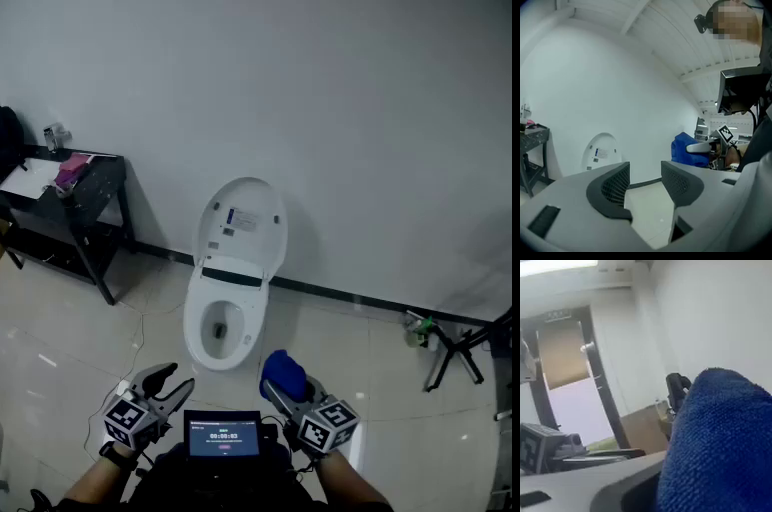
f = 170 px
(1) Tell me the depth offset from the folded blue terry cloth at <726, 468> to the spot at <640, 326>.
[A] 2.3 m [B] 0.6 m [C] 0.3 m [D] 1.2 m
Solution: A
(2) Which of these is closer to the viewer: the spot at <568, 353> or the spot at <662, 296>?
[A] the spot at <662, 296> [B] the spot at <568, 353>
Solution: A
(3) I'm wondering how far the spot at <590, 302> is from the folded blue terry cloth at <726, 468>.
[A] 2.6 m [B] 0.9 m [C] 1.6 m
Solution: A
